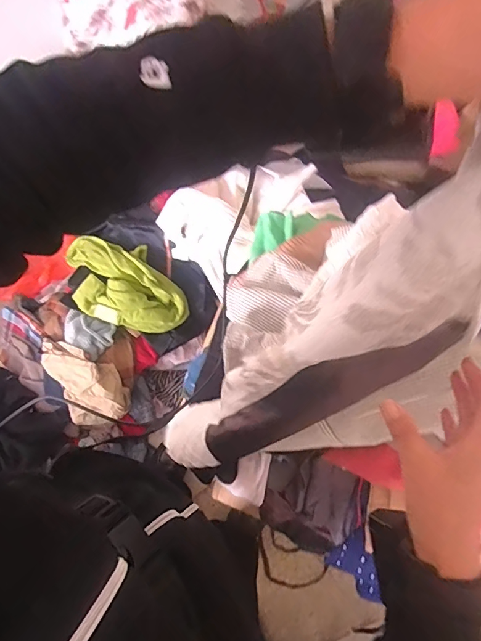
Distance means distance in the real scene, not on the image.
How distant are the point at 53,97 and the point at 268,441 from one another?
48.3 cm

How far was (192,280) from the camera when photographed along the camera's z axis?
4.198ft

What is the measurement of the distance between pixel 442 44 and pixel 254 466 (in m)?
0.746

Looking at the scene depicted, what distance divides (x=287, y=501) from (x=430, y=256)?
70.5 centimetres

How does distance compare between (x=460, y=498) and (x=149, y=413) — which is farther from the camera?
(x=149, y=413)

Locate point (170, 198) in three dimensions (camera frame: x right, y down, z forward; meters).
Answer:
(-0.190, -0.330, 1.170)

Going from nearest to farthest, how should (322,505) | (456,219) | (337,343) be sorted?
(456,219)
(337,343)
(322,505)

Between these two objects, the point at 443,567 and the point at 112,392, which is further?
the point at 112,392

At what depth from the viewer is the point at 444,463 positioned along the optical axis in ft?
0.999

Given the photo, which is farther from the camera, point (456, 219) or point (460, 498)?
point (460, 498)

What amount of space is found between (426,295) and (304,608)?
1.319 metres

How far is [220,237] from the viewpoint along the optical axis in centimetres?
111.8

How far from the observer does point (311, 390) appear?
483 mm

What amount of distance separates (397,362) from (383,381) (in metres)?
0.048

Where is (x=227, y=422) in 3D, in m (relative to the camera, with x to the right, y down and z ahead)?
(-0.018, 0.145, 0.614)

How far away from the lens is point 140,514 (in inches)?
14.35

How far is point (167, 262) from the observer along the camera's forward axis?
1279mm

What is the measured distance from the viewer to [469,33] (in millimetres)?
168

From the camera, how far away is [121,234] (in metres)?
1.262

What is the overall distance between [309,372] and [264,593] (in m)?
1.148

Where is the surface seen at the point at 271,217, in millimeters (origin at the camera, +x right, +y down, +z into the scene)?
(56, -189, 793)

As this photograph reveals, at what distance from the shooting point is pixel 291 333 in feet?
1.578

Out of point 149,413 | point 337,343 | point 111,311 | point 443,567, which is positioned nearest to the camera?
point 443,567
